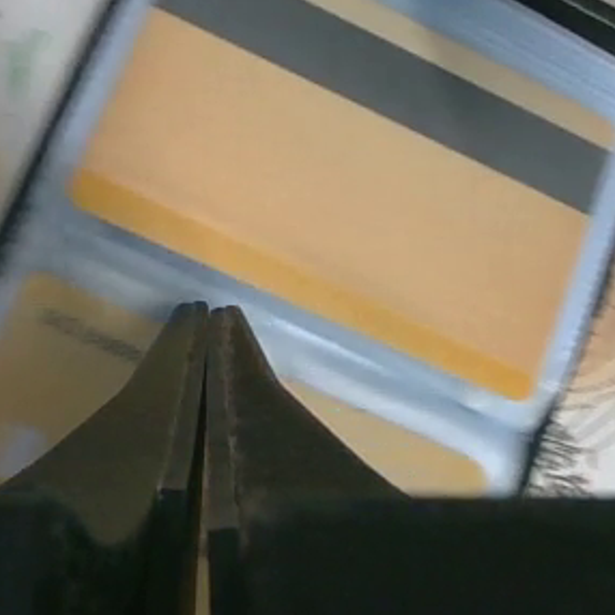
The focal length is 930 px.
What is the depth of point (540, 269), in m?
0.17
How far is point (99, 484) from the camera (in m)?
0.08
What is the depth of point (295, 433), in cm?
9.4
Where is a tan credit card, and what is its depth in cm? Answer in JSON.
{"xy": [323, 149], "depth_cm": 15.7}
